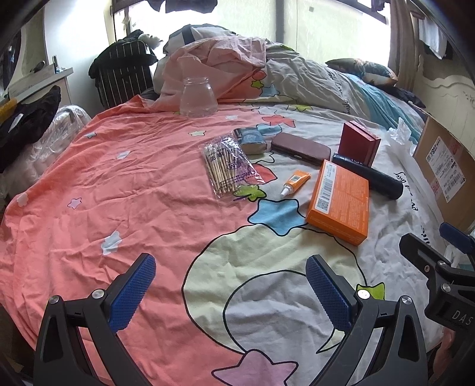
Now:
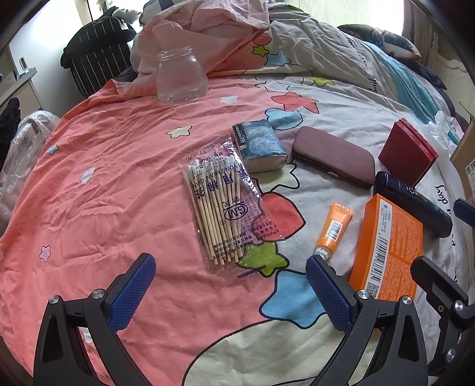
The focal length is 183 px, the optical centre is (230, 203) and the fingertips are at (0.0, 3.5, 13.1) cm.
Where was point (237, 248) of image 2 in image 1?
[234, 182]
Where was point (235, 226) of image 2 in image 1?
[233, 172]
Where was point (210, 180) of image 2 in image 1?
[219, 152]
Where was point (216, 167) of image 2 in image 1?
[223, 146]
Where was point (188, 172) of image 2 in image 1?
[205, 150]
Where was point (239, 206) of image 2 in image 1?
[236, 163]
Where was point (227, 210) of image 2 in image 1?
[229, 165]
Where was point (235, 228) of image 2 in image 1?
[233, 173]
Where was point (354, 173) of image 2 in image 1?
[314, 155]
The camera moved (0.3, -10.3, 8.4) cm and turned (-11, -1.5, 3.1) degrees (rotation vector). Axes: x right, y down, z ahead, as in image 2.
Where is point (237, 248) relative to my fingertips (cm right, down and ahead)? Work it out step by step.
Same point in image 1: (234, 182)
Lens distortion: small
Corrected for the turn = (234, 182) rotated by (11, 1.5, -3.1) degrees = (237, 145)
Disparity in y = 145 − 248 = -103 px
Pixels from centre = 145 − 203 = -58 px
Depth = (focal length × move down − pixels from centre × move ahead) ÷ disparity = (183 × (-10.3) − (-58) × 8.4) ÷ (-103) = (-1884.9 − (-487.2)) ÷ (-103) = -1397.7 ÷ (-103) = 13.6 cm
Right of the camera = (x − centre x) × depth ÷ focal length = (237 − 230) × 13.6 ÷ 183 = 0.5 cm
Down from the camera = (y − centre y) × depth ÷ focal length = (248 − 203) × 13.6 ÷ 183 = 3.3 cm
Offset = (right, down, depth) − fingertips = (0.5, 3.3, 13.6) − (0.0, 3.5, 13.1) = (0.5, -0.2, 0.5) cm
Between the fingers? yes
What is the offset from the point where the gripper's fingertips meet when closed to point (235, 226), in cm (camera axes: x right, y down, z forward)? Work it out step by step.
Same point in image 1: (233, 172)
Lens distortion: small
Corrected for the turn = (233, 172) rotated by (11, 1.5, -3.1) degrees = (235, 134)
Disparity in y = 134 − 226 = -92 px
Pixels from centre = 134 − 203 = -69 px
Depth = (focal length × move down − pixels from centre × move ahead) ÷ disparity = (183 × (-10.3) − (-69) × 8.4) ÷ (-92) = (-1884.9 − (-579.6)) ÷ (-92) = -1305.3 ÷ (-92) = 14.2 cm
Right of the camera = (x − centre x) × depth ÷ focal length = (235 − 230) × 14.2 ÷ 183 = 0.4 cm
Down from the camera = (y − centre y) × depth ÷ focal length = (226 − 203) × 14.2 ÷ 183 = 1.8 cm
Offset = (right, down, depth) − fingertips = (0.4, 1.8, 14.2) − (0.0, 3.5, 13.1) = (0.4, -1.7, 1.1) cm
Between the fingers? maybe
